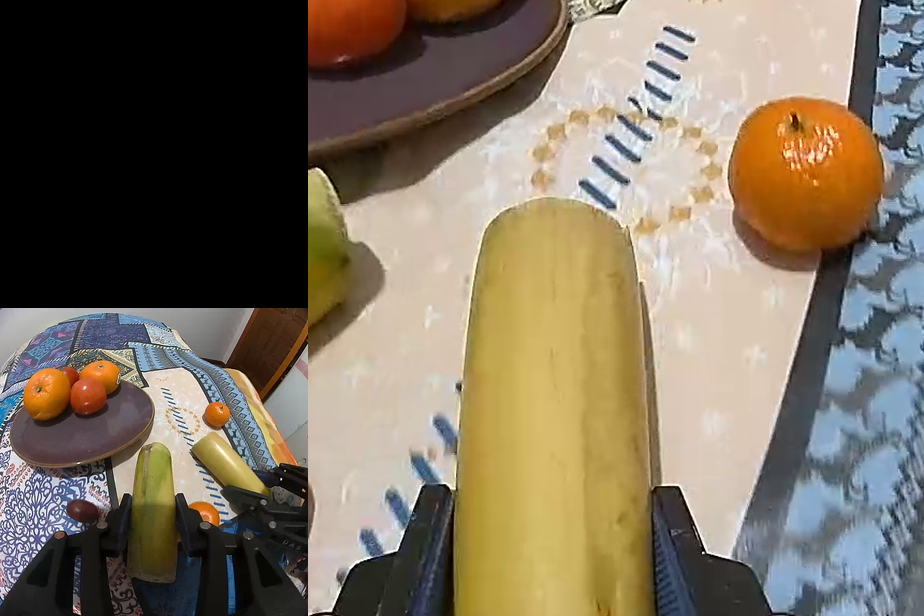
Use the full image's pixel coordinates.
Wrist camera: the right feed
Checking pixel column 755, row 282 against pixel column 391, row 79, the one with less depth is pixel column 755, row 282.
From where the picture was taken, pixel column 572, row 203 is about 135mm away.
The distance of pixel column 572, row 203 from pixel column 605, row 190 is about 43mm.
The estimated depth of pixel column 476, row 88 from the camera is 185mm.
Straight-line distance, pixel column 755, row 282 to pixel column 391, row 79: 150mm.
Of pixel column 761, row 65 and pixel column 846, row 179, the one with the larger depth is pixel column 761, row 65.
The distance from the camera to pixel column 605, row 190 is 176mm.
